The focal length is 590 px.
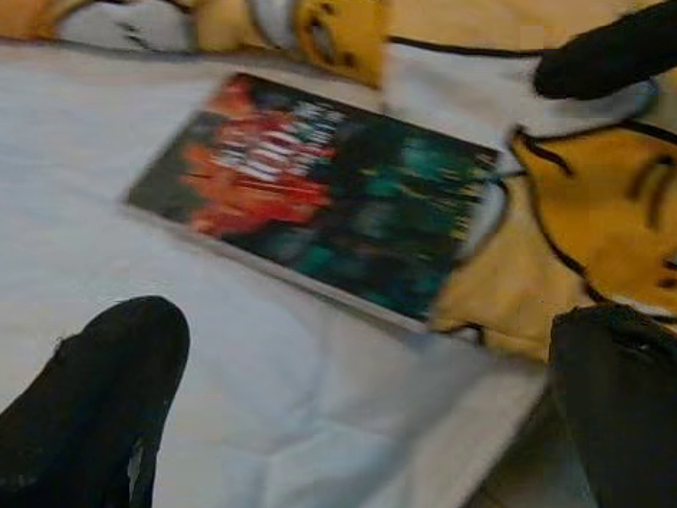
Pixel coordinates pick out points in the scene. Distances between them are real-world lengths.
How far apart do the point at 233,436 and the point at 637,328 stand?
24.6 centimetres

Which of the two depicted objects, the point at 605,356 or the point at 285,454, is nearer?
the point at 605,356

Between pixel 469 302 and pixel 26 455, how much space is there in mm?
317

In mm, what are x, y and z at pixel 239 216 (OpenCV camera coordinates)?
(-59, -22, 355)

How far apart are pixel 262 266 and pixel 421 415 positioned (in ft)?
0.439

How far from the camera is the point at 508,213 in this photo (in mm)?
379

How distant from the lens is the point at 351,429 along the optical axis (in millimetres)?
328

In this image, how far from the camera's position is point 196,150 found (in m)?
0.384

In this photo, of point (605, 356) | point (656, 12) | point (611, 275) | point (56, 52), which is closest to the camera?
point (605, 356)

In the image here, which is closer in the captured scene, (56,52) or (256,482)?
(256,482)

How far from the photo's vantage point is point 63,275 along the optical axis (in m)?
0.338

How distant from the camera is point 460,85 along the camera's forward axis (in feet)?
1.340

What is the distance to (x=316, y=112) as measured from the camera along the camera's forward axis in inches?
15.95

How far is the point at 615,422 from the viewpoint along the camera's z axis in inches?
3.10

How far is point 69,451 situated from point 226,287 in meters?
0.279

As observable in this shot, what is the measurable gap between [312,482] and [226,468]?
0.049m

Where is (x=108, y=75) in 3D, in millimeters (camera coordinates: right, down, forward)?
(-174, -134, 447)

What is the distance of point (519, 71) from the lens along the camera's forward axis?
410 millimetres

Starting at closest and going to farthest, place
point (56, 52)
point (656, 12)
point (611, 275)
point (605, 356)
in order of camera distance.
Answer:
point (605, 356)
point (656, 12)
point (611, 275)
point (56, 52)

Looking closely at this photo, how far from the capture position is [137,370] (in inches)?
3.03

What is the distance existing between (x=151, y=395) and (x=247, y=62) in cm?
40.3

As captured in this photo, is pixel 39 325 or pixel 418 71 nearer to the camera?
pixel 39 325

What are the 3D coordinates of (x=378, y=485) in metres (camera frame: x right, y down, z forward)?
(0.024, 0.139, 0.350)
